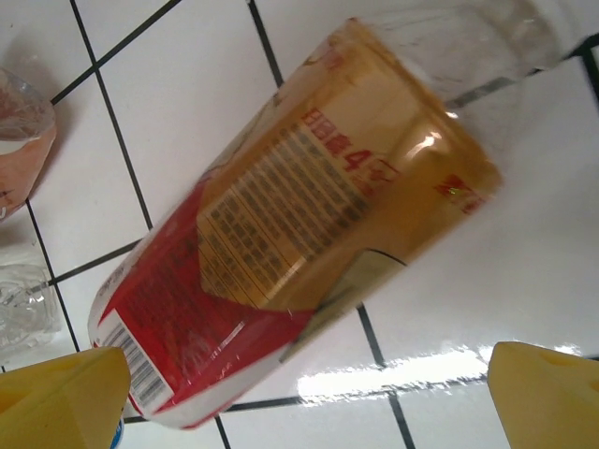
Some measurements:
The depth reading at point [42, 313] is 250 millimeters.
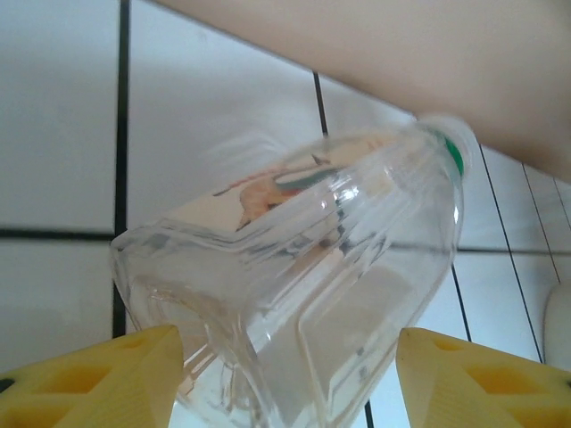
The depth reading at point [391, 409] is 158 millimeters.
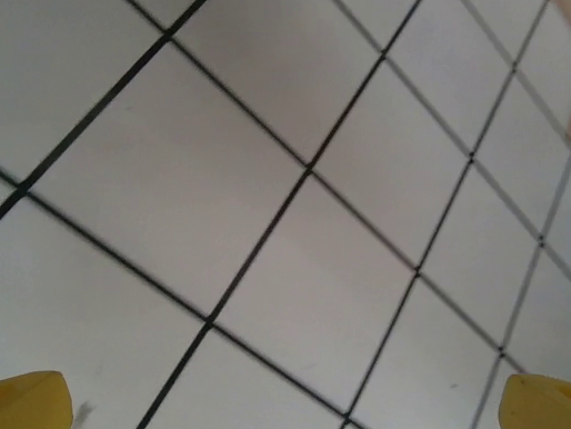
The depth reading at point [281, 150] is 241 millimeters.
